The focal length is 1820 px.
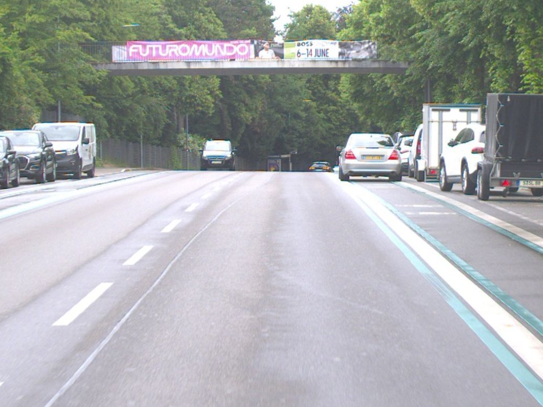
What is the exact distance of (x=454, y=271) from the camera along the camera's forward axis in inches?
728

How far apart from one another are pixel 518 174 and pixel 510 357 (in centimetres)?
2450

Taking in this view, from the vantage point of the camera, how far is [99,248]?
21998 millimetres

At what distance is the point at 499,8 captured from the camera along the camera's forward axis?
59789 mm

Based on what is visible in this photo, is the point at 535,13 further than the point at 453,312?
Yes

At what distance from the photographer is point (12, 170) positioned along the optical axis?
4887cm

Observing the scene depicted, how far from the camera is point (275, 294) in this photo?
52.6ft

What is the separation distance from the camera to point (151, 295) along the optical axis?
15958 millimetres

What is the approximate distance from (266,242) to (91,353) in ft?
35.6

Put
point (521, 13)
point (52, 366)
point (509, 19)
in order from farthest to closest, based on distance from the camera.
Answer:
point (509, 19) > point (521, 13) > point (52, 366)

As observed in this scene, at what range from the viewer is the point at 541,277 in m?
17.8

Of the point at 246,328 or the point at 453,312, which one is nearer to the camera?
the point at 246,328

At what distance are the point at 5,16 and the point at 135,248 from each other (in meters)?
55.0

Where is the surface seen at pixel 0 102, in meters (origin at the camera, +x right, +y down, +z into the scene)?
(-11.24, -4.14, 75.53)

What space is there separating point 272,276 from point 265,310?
314cm

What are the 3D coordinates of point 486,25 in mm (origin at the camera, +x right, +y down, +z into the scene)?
(7141, -5863, 60187)

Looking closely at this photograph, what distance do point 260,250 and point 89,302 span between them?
6.34 meters

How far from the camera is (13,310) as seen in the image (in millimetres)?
14950

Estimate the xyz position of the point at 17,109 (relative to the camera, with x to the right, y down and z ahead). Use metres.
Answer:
(-10.70, -3.95, 76.87)

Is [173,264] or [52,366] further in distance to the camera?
[173,264]

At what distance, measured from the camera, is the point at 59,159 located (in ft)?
182

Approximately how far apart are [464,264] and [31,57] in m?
57.1

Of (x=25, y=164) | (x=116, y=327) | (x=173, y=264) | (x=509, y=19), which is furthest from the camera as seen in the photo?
(x=509, y=19)
